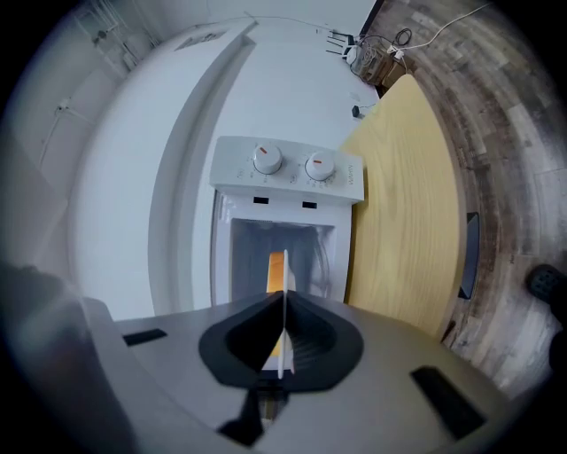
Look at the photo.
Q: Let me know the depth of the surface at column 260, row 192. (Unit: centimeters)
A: About 19.6 cm
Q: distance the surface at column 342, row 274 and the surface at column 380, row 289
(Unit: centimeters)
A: About 7.2 cm
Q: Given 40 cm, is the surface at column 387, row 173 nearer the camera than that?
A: Yes
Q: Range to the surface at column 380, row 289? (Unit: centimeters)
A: About 16.4 cm
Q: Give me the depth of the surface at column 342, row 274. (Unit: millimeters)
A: About 225 mm
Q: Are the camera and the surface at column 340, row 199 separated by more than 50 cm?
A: No
